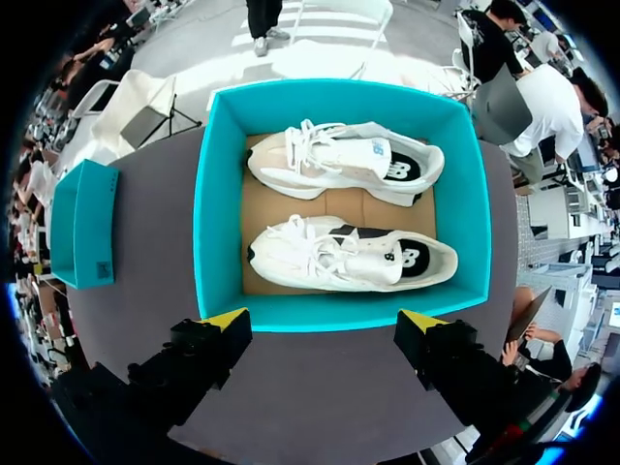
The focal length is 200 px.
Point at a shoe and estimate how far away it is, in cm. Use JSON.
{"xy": [317, 252], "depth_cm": 25.0}
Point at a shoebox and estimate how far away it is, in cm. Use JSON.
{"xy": [235, 207], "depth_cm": 30.1}
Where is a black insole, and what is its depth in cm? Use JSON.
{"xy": [417, 252], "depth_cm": 29.4}
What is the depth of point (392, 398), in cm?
33.9
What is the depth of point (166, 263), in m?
0.321
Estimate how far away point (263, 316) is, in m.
0.223
